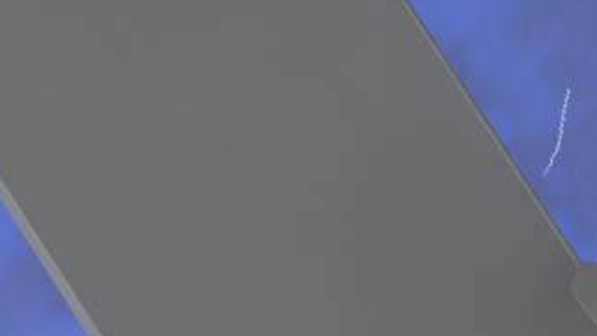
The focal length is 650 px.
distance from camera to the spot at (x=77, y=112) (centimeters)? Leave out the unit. 10.0
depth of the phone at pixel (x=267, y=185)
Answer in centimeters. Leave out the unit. 10.6
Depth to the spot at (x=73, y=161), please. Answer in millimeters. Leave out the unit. 99
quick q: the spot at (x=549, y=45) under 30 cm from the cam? yes
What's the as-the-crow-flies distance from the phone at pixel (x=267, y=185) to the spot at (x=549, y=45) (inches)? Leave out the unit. 2.4
